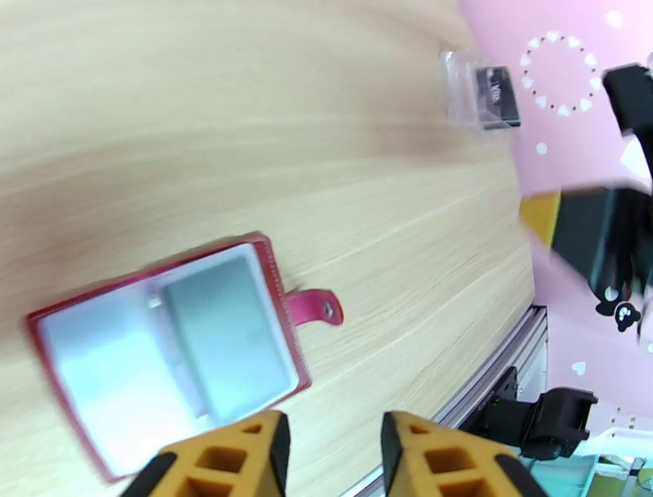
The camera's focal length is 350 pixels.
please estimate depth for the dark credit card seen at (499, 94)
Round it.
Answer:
The depth is 0.37 meters.
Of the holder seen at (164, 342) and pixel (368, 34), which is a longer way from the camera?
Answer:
Pixel (368, 34) is further.
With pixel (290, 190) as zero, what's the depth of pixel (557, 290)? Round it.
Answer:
It's 0.34 meters deeper.
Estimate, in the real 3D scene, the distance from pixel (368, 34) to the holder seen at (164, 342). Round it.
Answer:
I'd say 0.32 meters.
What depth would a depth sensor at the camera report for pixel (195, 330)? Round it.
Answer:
Its depth is about 0.17 meters.
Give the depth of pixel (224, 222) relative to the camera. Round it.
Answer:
Maybe 0.19 meters.
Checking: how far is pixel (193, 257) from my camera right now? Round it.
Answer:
Maybe 0.18 meters.
